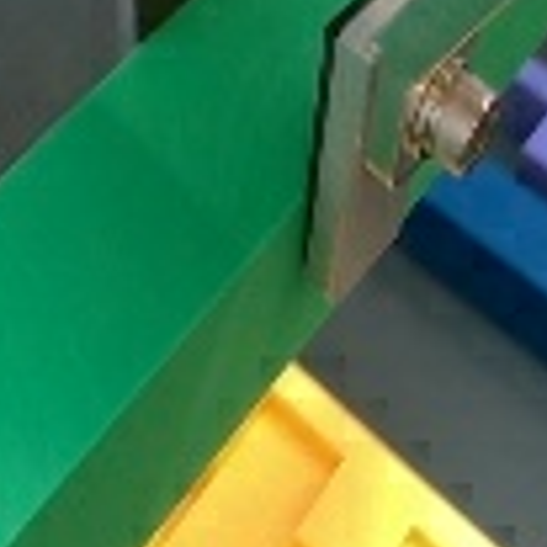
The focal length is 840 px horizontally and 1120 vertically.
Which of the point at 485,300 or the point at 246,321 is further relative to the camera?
the point at 485,300

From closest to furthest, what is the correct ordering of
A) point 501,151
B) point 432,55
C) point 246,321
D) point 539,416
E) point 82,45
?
point 432,55, point 246,321, point 539,416, point 82,45, point 501,151

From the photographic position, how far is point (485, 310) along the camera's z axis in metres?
0.437

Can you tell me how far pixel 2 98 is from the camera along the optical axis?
413mm

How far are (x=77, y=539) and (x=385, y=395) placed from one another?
30.2 cm

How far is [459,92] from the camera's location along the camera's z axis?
0.116 metres

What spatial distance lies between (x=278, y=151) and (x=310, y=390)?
0.699 ft

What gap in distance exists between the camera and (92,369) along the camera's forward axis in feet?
0.411

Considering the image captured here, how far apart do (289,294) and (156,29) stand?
0.045 m

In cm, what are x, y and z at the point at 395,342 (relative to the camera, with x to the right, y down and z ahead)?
(6.2, 2.7, 43.1)

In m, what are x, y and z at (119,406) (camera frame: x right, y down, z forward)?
(-0.023, 0.015, 0.123)

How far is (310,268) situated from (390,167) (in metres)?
0.028

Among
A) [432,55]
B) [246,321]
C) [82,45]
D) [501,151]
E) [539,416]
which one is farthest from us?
[501,151]

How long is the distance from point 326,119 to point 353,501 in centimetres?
22.1

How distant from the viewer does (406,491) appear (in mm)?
333

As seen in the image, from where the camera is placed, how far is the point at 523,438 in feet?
1.335

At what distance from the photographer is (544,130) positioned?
1.519ft

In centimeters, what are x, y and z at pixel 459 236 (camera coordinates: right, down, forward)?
(9.2, -1.3, 42.4)

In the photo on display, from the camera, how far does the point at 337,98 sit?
0.398 ft

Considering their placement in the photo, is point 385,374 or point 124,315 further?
point 385,374

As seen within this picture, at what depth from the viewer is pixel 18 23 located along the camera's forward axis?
418 mm

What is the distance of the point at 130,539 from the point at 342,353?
290mm
